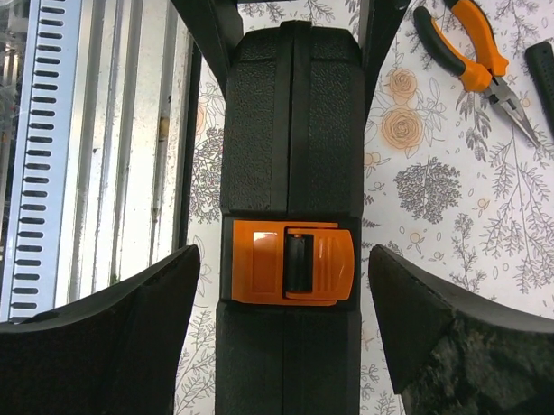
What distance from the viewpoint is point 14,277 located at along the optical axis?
280mm

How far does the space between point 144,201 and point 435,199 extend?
25.2cm

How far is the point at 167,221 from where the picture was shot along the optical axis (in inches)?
11.59

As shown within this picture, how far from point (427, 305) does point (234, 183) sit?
3.99 inches

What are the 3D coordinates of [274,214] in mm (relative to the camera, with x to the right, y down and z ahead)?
(-1, 3, 158)

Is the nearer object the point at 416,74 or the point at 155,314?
the point at 155,314

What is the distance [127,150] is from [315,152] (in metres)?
0.198

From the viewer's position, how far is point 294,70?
0.163 meters

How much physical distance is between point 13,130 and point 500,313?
346 millimetres

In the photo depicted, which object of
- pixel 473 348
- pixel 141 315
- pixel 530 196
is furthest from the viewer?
pixel 530 196

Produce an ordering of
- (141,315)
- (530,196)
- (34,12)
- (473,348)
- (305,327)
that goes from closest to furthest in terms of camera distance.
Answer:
(473,348) < (141,315) < (305,327) < (34,12) < (530,196)

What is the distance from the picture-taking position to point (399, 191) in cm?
31.1

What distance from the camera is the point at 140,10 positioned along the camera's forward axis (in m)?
0.302

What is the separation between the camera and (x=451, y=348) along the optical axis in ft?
0.243

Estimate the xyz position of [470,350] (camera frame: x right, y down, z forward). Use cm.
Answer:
(3.7, 2.7, 6.6)

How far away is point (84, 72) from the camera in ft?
0.963

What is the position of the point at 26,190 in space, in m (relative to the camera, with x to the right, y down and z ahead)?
(-0.201, -0.013, 0.285)

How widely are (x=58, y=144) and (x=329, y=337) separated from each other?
267 millimetres

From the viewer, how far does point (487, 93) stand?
1.030 ft

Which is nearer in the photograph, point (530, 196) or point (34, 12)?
point (34, 12)

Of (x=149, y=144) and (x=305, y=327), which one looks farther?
(x=149, y=144)

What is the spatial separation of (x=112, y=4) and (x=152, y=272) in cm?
28.9

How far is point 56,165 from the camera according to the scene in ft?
0.943
